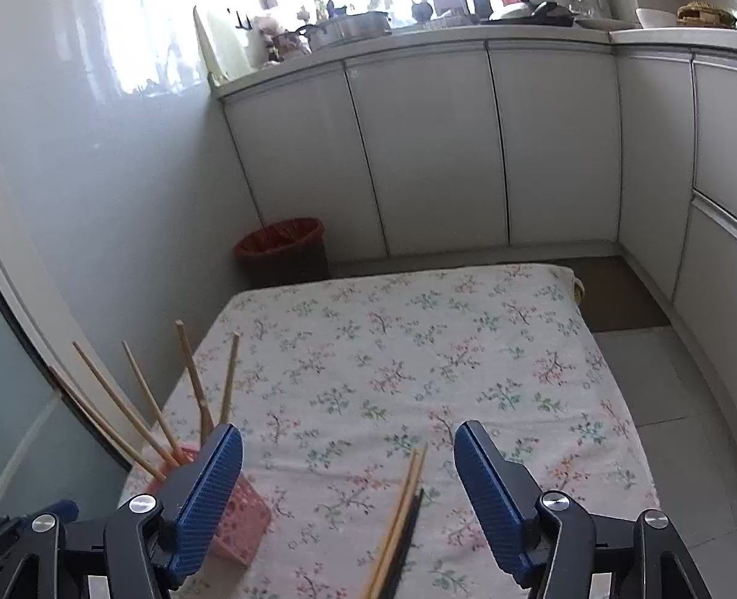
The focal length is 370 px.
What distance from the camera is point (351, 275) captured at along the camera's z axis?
3.904ft

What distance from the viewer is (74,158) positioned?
17.64 inches

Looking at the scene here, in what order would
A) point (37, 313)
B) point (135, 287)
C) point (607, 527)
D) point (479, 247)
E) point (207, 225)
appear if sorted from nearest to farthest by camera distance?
point (607, 527)
point (37, 313)
point (135, 287)
point (207, 225)
point (479, 247)

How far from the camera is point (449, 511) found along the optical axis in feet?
0.981

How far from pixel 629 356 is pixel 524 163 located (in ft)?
1.958

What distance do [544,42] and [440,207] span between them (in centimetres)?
60.1

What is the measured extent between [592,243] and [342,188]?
0.854 metres

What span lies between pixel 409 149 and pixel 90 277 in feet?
2.728

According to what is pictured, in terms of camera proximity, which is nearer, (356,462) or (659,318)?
(356,462)

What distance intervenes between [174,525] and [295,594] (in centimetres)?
27.8

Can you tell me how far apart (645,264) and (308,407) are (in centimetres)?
103.5

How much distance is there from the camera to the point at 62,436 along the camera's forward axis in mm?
311

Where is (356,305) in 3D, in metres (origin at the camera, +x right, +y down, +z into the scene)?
(-0.019, 0.010, 0.606)

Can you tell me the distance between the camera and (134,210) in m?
0.599

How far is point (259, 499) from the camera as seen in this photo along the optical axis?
31.2 centimetres

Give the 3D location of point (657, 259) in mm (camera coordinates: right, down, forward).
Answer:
(812, -131, 813)

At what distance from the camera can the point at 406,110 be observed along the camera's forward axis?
91.4 centimetres

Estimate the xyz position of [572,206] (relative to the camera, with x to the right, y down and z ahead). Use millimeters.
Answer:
(627, -296, 1006)

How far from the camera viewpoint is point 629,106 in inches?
30.42

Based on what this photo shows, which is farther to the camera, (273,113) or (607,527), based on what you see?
(273,113)

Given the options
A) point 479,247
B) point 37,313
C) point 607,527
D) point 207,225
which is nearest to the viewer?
point 607,527

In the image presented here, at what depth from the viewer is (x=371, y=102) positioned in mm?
912

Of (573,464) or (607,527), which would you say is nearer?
(607,527)
